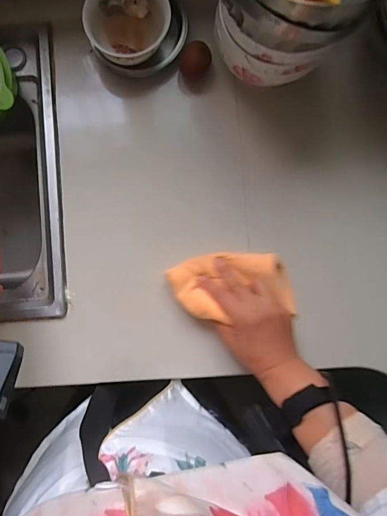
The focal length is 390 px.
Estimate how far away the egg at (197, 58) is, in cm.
54.0
